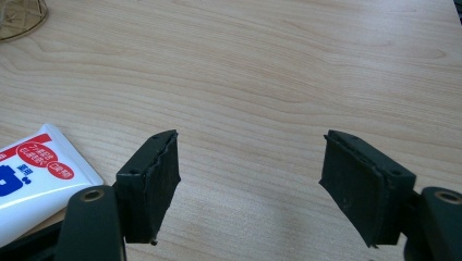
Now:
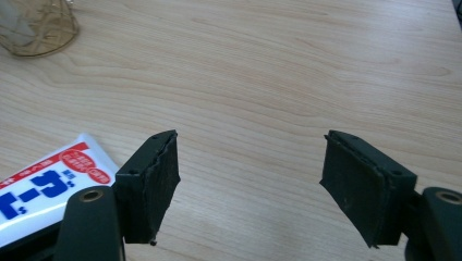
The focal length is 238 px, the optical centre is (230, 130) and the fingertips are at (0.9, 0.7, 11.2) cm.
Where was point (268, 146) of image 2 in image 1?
[251, 135]
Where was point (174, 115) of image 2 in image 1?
[150, 103]
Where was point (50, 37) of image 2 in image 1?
[15, 20]
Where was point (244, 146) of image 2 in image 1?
[225, 135]
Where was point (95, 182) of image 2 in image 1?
[56, 177]
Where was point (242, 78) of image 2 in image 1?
[225, 63]
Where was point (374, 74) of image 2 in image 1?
[365, 57]
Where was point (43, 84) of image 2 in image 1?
[5, 71]
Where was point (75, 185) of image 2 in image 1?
[32, 181]
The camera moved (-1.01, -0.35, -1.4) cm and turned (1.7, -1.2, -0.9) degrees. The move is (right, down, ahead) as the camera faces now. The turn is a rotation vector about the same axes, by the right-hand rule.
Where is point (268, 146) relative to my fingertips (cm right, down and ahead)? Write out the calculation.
Same point in image 1: (251, 135)
Lens distortion: small
Without the rotation = (251, 135) rotated by (-1.7, 1.2, 0.9) degrees = (256, 142)
Disparity in x = 256 − 268 = -12 px
Pixels from centre = 256 − 230 = 26 px
Depth = (focal length × move right − pixels from centre × move ahead) ÷ disparity = (238 × (-1.01) − 26 × (-1.4)) ÷ (-12) = (-240.38 − (-36.4)) ÷ (-12) = -203.98 ÷ (-12) = 17.0 cm
Right of the camera = (x − centre x) × depth ÷ focal length = (268 − 230) × 17.0 ÷ 238 = 2.7 cm
Down from the camera = (y − centre y) × depth ÷ focal length = (146 − 130) × 17.0 ÷ 238 = 1.1 cm
Offset = (right, down, depth) − fingertips = (2.7, 1.1, 17.0) − (0.9, 0.7, 11.2) = (1.8, 0.4, 5.8) cm
Would closing now pinch that exact spot? no
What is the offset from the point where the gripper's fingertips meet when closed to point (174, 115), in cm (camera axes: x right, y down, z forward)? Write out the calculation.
Same point in image 1: (150, 103)
Lens distortion: small
Without the rotation = (150, 103) rotated by (-1.7, 1.2, 0.9) degrees = (156, 109)
Disparity in x = 156 − 174 = -18 px
Pixels from centre = 156 − 230 = -74 px
Depth = (focal length × move right − pixels from centre × move ahead) ÷ disparity = (238 × (-1.01) − (-74) × (-1.4)) ÷ (-18) = (-240.38 − 103.6) ÷ (-18) = -343.98 ÷ (-18) = 19.1 cm
Right of the camera = (x − centre x) × depth ÷ focal length = (174 − 230) × 19.1 ÷ 238 = -4.5 cm
Down from the camera = (y − centre y) × depth ÷ focal length = (115 − 130) × 19.1 ÷ 238 = -1.2 cm
Offset = (right, down, depth) − fingertips = (-4.5, -1.2, 19.1) − (0.9, 0.7, 11.2) = (-5.4, -1.9, 7.9) cm
Would closing now pinch that exact spot? no
